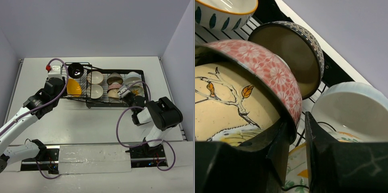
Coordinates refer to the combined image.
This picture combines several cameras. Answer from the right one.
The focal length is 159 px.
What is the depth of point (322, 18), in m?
0.444
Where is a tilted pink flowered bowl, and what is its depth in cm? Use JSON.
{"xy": [272, 68], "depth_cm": 10.7}
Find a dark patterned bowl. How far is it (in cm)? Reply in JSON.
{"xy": [292, 52], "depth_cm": 20.5}
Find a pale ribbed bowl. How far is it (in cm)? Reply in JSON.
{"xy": [352, 116], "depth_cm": 21.3}
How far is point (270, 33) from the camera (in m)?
0.194
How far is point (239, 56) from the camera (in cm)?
9.7
